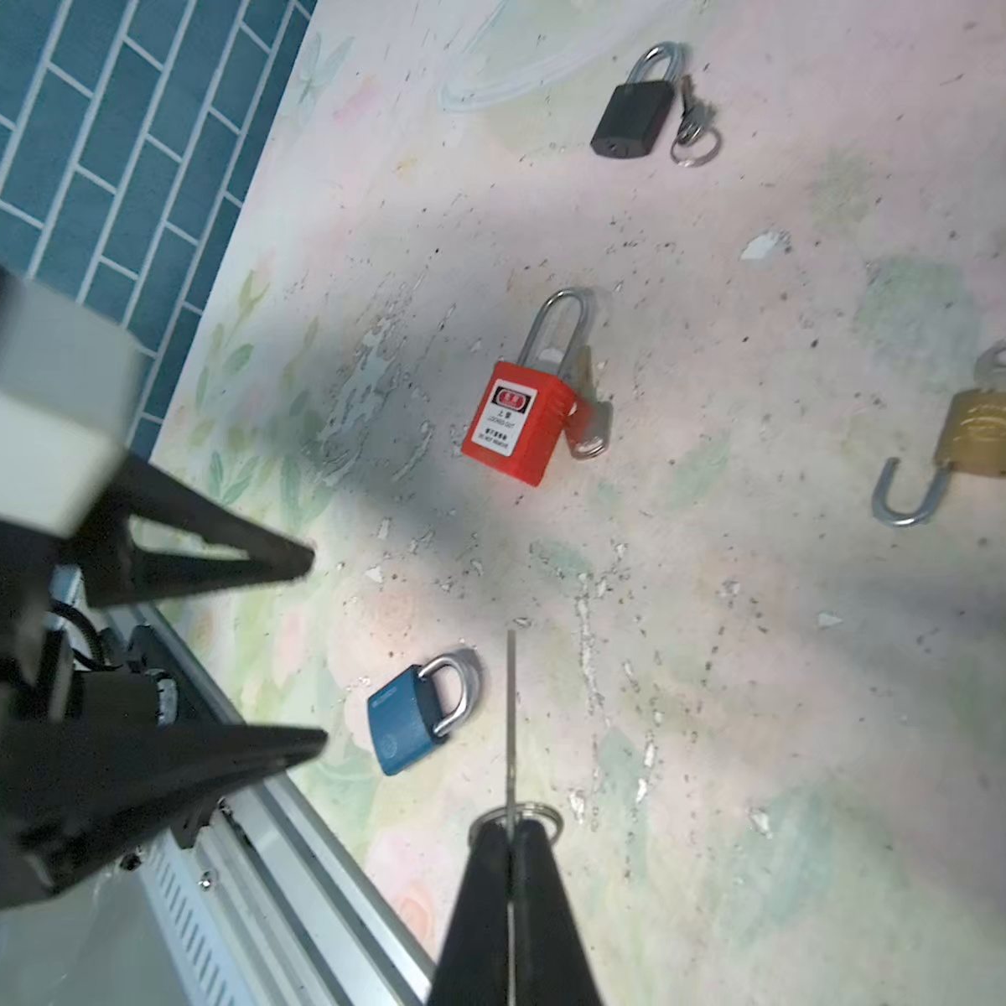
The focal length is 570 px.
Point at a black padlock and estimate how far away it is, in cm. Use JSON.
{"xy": [638, 106], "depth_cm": 26.6}
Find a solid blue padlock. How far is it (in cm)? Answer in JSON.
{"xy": [409, 728], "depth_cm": 26.1}
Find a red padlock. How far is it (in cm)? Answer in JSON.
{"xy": [531, 407], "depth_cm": 25.1}
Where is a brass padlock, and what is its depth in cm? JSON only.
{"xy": [990, 434], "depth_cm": 15.7}
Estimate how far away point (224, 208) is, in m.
0.64
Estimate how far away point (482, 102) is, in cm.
36.5
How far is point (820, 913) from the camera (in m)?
0.16
